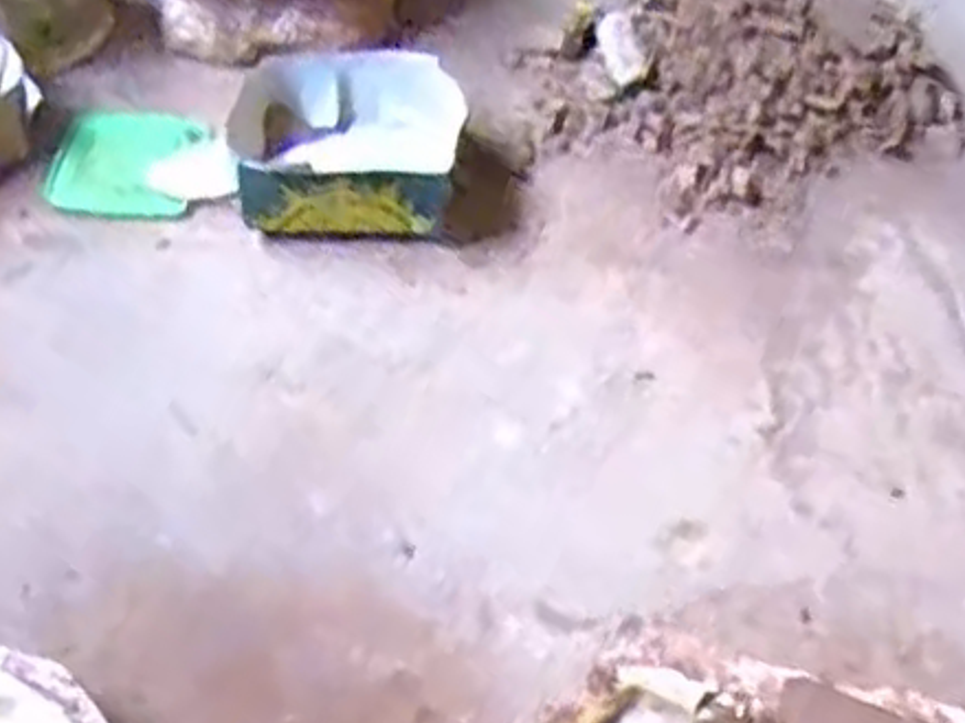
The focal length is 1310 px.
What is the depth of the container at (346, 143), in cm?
122.0
